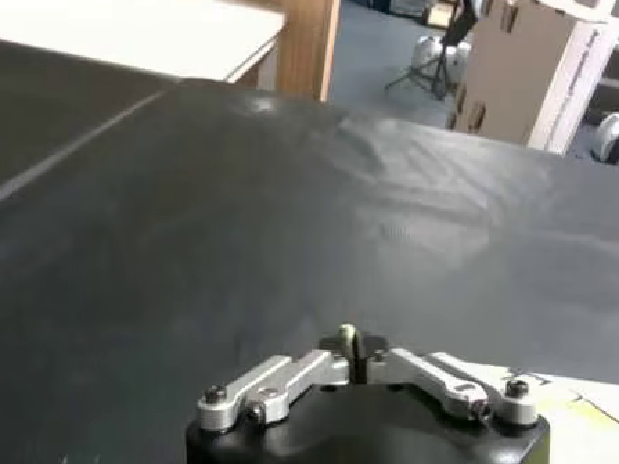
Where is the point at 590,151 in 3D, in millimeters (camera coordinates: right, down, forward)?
(1829, -522, 2839)

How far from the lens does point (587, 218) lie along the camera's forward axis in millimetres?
414

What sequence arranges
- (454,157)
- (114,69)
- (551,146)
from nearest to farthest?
(454,157) → (114,69) → (551,146)

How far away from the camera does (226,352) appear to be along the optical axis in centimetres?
24.3

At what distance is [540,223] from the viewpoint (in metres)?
0.396

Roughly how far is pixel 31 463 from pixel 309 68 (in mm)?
985

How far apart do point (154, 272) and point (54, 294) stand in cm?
5.4

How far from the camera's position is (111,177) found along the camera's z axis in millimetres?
366

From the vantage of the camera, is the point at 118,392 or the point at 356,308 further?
the point at 356,308

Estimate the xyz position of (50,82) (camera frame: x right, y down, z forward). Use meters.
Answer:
(-0.276, -0.159, 0.498)

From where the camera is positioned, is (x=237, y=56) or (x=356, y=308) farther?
(x=237, y=56)

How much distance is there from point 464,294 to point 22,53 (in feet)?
1.866

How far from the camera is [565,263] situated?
0.351 meters

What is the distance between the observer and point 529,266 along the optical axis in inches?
13.45

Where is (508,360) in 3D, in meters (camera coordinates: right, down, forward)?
(0.119, 0.076, 0.262)

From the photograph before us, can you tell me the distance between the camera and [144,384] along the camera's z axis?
222mm

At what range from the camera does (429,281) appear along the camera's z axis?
0.312 meters

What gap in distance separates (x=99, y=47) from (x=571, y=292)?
0.649 metres

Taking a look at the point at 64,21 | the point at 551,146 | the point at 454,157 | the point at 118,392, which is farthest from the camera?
the point at 551,146

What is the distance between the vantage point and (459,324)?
11.10 inches

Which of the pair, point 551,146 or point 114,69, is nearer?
point 114,69

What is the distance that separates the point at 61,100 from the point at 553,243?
1.594 ft

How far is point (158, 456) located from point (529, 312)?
0.790 ft
